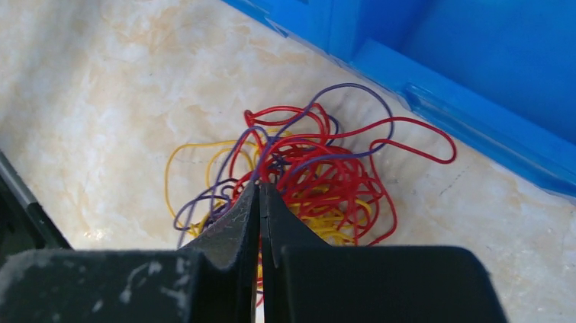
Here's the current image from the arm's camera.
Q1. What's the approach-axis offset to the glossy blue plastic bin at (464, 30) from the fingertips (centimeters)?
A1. Around 8.2 cm.

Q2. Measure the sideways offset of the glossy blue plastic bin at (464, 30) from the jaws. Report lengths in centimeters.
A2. 11.1 cm to the right.

